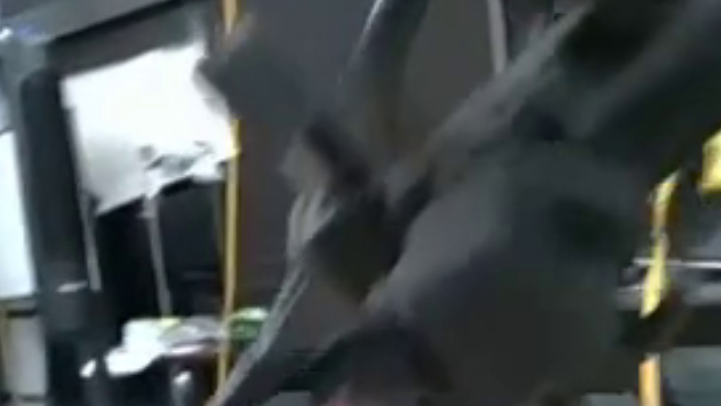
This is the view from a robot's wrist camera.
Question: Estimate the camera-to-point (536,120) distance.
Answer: About 0.235 m

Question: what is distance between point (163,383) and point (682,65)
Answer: About 2.973 m

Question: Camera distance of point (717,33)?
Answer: About 0.230 m

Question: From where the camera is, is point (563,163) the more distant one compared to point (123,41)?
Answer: No

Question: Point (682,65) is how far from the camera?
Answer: About 0.232 m

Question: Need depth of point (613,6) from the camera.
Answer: About 0.234 m

